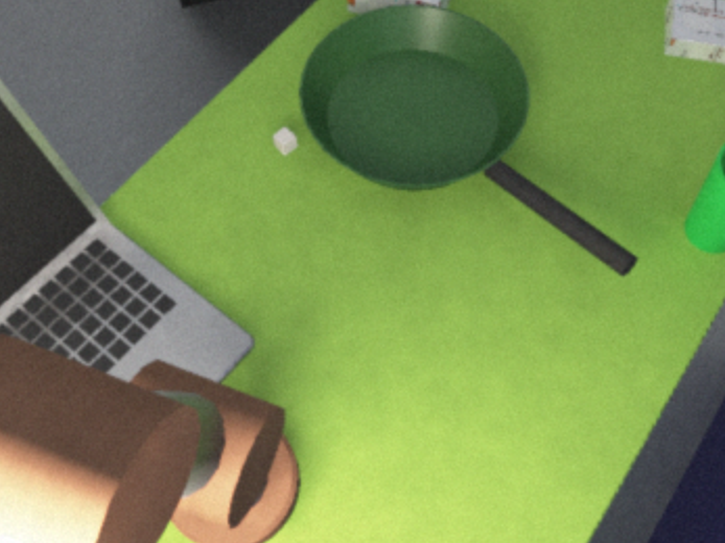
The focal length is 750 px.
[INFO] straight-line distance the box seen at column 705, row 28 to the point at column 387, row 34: 36.0 centimeters
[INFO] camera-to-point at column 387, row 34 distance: 83.9 centimeters
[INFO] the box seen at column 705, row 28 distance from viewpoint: 82.9 centimeters
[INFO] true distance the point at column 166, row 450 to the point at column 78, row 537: 5.0 centimeters
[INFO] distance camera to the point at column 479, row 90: 82.2 centimeters
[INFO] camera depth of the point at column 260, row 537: 59.5 centimeters
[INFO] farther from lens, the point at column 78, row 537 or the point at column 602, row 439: the point at column 602, row 439
